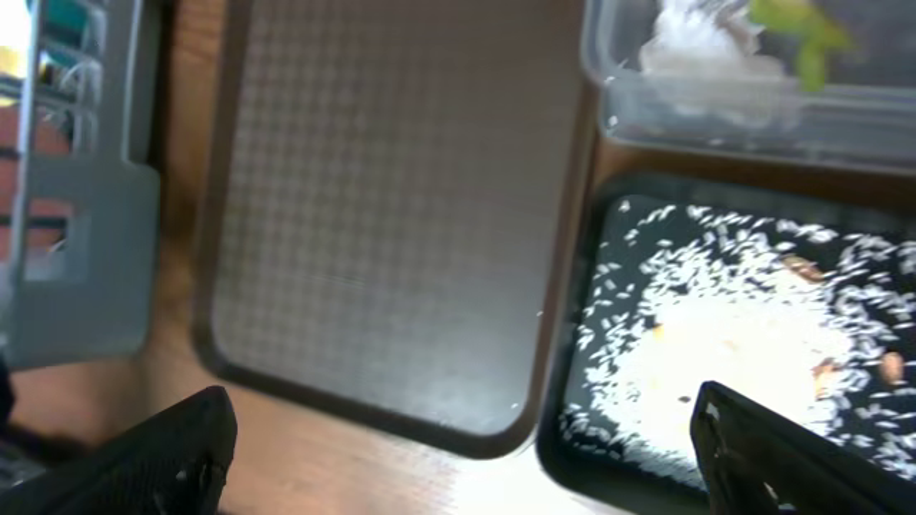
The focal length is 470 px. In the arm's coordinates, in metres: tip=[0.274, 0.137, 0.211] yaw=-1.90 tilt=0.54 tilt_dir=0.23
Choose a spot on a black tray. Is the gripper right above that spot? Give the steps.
Black tray: pixel (619, 485)
Going straight down, the gripper lands at: (556, 320)
Offset right in the picture ≈ 0.037 m
Offset up in the picture ≈ -0.100 m
Picture right, in the arm's axes = (cos(yaw), sin(yaw)) = (cos(-1.90), sin(-1.90)) = (-0.323, -0.946)
Picture up, in the arm's axes = (-sin(yaw), cos(yaw)) = (0.946, -0.323)
Move = offset right × picture right + offset up × picture up = 0.037 × (-0.323, -0.946) + (-0.100) × (0.946, -0.323) = (-0.107, -0.003) m
New position = tip + move = (0.274, 0.137) + (-0.107, -0.003) = (0.167, 0.134) m
Length of the move = √((-0.107)² + (-0.003)²) = 0.107 m
Lined up (within 0.02 m)? 0.107 ≥ 0.02, so no
